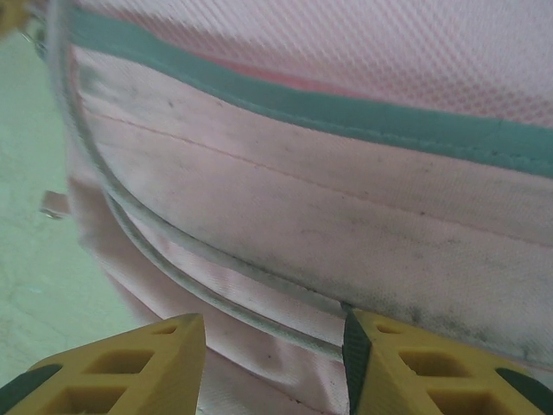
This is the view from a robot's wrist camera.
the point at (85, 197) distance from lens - 13.9 centimetres
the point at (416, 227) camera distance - 9.4 centimetres
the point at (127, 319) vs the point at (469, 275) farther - the point at (127, 319)
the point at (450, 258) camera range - 9.2 centimetres
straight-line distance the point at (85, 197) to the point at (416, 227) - 12.7 centimetres
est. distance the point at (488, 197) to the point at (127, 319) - 18.9 centimetres
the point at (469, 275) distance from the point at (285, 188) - 5.7 centimetres
